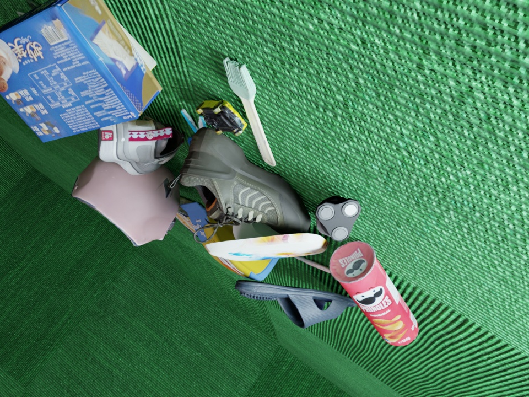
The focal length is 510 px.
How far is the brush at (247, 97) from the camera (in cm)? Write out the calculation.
Edges: (226, 58), (275, 165)
Actual size parallel to the image plane ≈ 15.2 cm
Apparent size = √((275 − 226)² + (165 − 58)²) = 118 px
Depth = focal length × actual size ÷ apparent size = 510 × 15.2 ÷ 118 = 65.7 cm
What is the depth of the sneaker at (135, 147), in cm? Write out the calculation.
Edges: (97, 140), (183, 140)
Actual size parallel to the image plane ≈ 15.4 cm
Apparent size = 183 − 97 = 86 px
Depth = focal length × actual size ÷ apparent size = 510 × 15.4 ÷ 86 = 91.3 cm
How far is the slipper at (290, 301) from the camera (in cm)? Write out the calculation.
Edges: (234, 287), (355, 304)
Actual size parallel to the image plane ≈ 25.2 cm
Apparent size = √((355 − 234)² + (304 − 287)²) = 122 px
Depth = focal length × actual size ÷ apparent size = 510 × 25.2 ÷ 122 = 105.3 cm
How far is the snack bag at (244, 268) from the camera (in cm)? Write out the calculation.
Edges: (181, 203), (268, 274)
Actual size parallel to the image plane ≈ 23.3 cm
Apparent size = √((268 − 181)² + (274 − 203)²) = 112 px
Depth = focal length × actual size ÷ apparent size = 510 × 23.3 ÷ 112 = 106.1 cm
